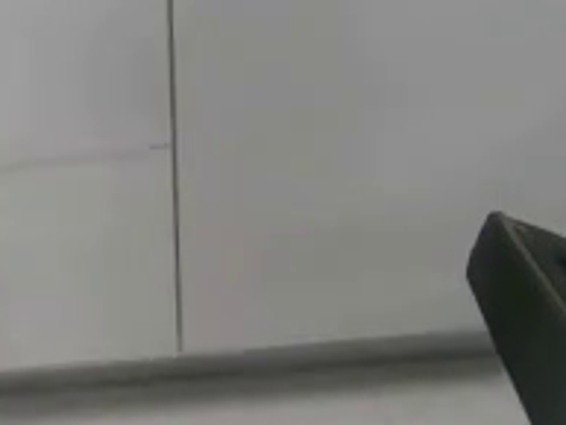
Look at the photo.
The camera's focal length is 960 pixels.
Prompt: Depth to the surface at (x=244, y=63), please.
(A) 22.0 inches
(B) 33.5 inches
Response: A

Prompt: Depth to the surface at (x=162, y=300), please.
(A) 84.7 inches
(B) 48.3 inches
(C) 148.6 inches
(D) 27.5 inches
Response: D

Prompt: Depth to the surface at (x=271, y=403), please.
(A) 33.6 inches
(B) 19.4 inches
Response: A

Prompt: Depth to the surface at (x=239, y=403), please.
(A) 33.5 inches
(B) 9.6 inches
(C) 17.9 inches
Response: A

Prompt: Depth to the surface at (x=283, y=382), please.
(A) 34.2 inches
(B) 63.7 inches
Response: A

